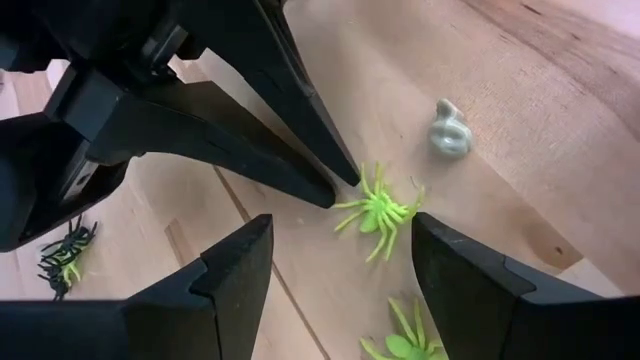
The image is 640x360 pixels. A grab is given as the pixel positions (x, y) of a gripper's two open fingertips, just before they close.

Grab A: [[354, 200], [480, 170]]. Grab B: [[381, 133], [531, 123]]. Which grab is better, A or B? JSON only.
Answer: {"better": "B", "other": "slips"}

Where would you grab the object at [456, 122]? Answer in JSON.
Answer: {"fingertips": [[393, 139], [513, 125]]}

